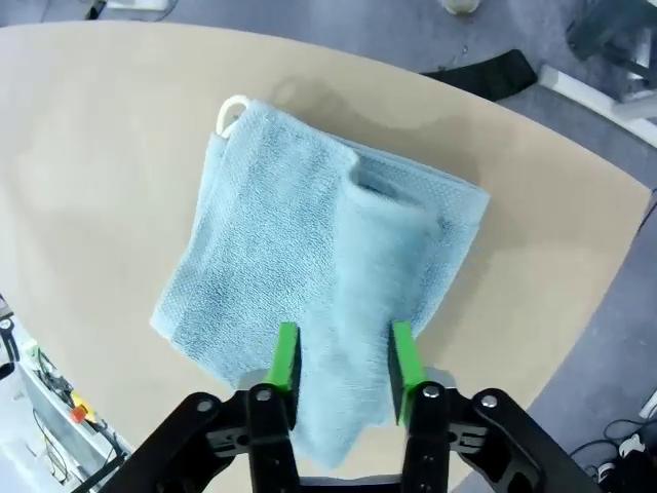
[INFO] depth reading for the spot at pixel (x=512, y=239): 21 centimeters
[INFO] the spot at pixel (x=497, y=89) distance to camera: 88 centimeters
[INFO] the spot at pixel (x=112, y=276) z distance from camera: 37 centimeters
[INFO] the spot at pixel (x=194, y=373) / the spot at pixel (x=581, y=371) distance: 124 centimeters
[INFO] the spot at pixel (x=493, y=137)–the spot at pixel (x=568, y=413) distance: 134 centimeters
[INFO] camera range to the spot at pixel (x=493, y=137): 20 centimeters
